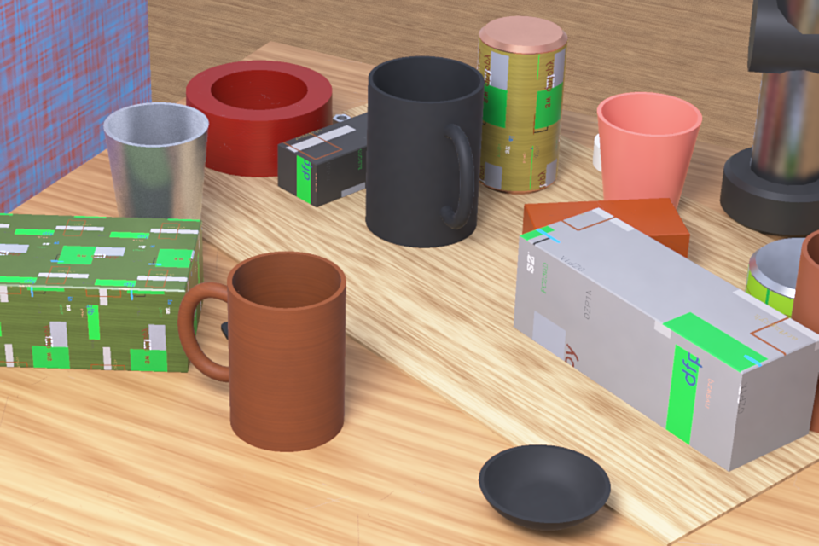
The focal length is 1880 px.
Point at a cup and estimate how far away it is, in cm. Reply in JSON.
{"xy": [645, 153], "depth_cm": 135.8}
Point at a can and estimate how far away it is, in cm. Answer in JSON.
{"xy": [521, 102], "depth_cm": 139.3}
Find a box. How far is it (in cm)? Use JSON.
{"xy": [667, 337], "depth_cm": 113.9}
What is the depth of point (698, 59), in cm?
374.0
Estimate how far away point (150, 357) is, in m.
1.21
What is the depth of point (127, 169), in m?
1.27
